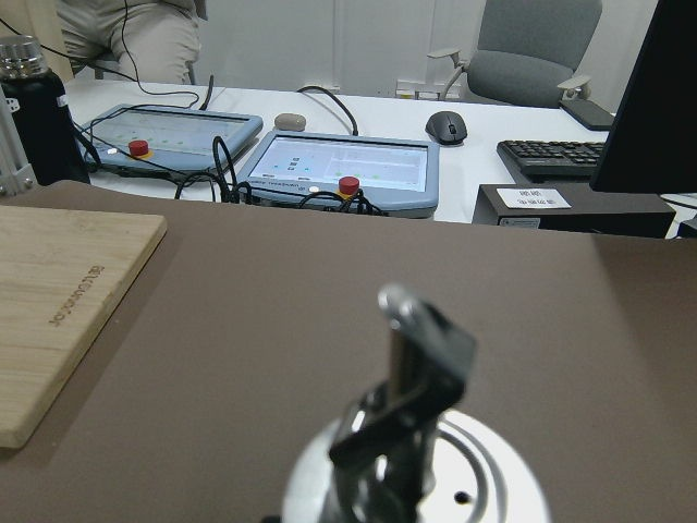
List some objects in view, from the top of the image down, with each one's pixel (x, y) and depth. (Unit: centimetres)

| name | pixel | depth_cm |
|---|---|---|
| gray office chair | [527, 52] | 191.8 |
| gray office chair | [107, 60] | 143.6 |
| black bottle | [35, 95] | 57.6 |
| black computer mouse | [447, 128] | 93.5 |
| black monitor | [649, 146] | 49.3 |
| black keyboard | [528, 161] | 81.3 |
| black computer box | [621, 214] | 61.4 |
| wooden cutting board | [63, 274] | 39.8 |

